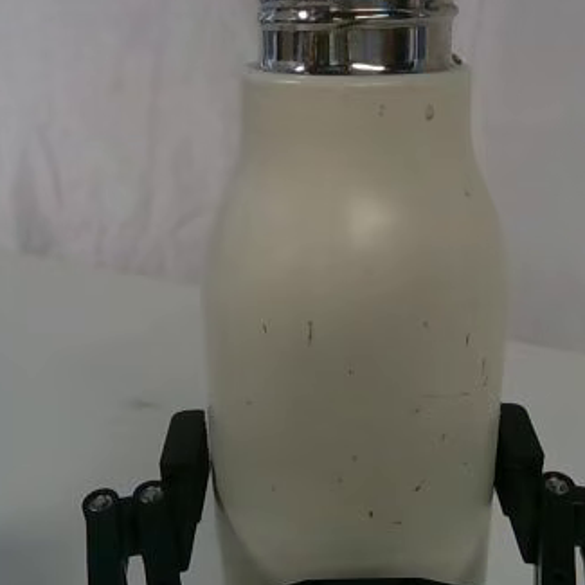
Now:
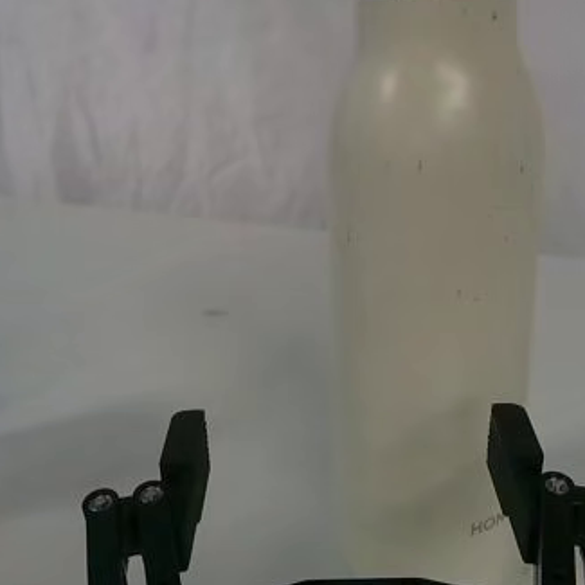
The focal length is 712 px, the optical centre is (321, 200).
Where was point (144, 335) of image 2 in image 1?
[56, 434]
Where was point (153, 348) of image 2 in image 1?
[61, 452]
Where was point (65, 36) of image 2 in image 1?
[30, 73]
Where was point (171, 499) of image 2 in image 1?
on the gripper
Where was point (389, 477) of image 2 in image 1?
out of view
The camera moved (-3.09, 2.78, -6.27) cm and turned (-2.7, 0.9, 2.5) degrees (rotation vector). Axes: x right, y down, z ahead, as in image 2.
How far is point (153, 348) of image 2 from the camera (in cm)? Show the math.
Same point in image 1: (61, 452)
Lens distortion: small
With the camera's turn undone = (61, 452) rotated by (2.7, -0.9, -2.5) degrees = (63, 427)
Disparity in x = 63 - 153 = -90 px
Pixels from centre = 63 - 321 = -258 px
Depth = (focal length * move right - pixels from centre * move ahead) / disparity = (712 * (-3.09) - (-258) * (-6.27)) / (-90) = (-2200.08 - 1617.66) / (-90) = -3817.74 / (-90) = 42.4 cm
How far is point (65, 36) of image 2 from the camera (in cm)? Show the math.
Same point in image 1: (30, 73)
Lens distortion: small
With the camera's turn undone = (30, 73) rotated by (2.7, -0.9, -2.5) degrees = (8, 50)
Disparity in x = 8 - 65 = -57 px
Pixels from centre = 8 - 321 = -313 px
Depth = (focal length * move right - pixels from centre * move ahead) / disparity = (712 * (-3.09) - (-313) * (-6.27)) / (-57) = (-2200.08 - 1962.51) / (-57) = -4162.59 / (-57) = 73.0 cm
